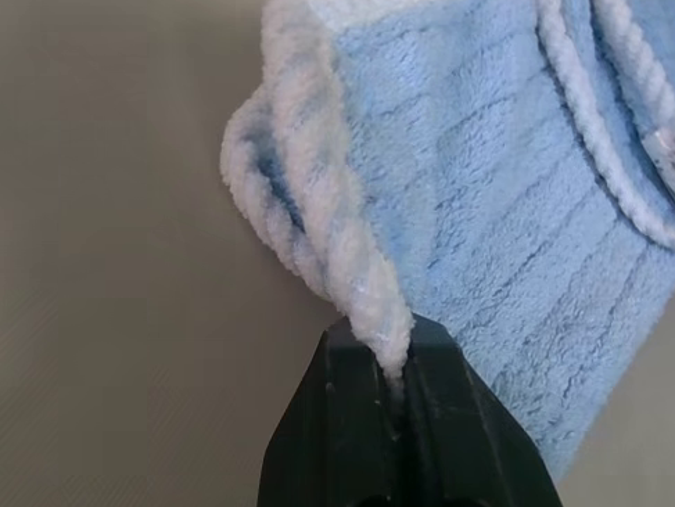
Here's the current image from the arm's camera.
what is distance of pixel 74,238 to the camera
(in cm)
About 9.1 cm.

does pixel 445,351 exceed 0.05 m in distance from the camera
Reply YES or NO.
YES.

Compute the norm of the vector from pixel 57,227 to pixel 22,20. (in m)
About 0.038 m.

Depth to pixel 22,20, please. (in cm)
About 9.6 cm.

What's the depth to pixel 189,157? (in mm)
About 99 mm.

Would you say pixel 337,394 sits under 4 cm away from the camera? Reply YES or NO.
NO.

